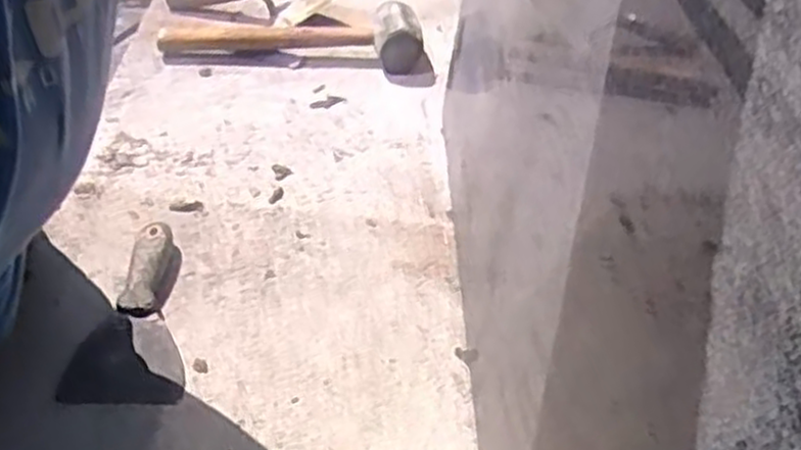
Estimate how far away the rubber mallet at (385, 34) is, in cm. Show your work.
Edges: (156, 39), (423, 39)
True span: about 34.0 cm
Apparent span = 423 - 156 = 267 px
Focal length: about 790 px
Depth = focal length * true span / apparent span = 790 * 34.0 / 267 = 100.6 cm
